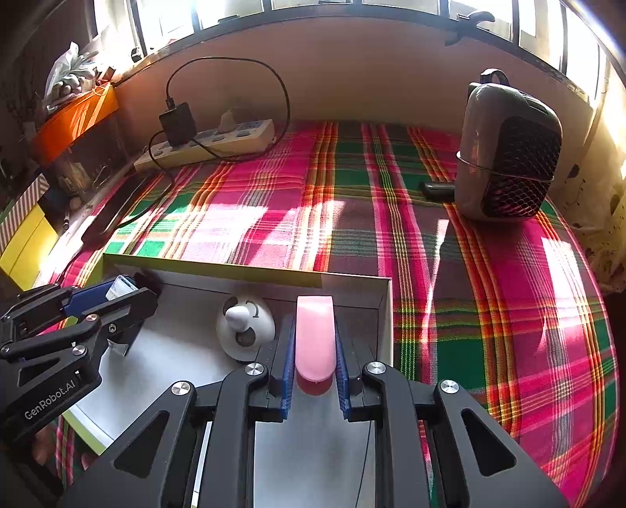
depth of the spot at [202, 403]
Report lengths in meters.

0.064 m, roughly.

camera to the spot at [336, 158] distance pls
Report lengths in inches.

Depth: 10.9 in.

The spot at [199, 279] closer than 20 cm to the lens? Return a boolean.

true

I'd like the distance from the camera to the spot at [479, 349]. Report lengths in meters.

Somewhere near 0.124 m.

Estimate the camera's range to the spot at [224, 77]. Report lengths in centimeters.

31.3 cm or so.

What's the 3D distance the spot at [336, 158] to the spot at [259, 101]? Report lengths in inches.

It's about 8.4 in.

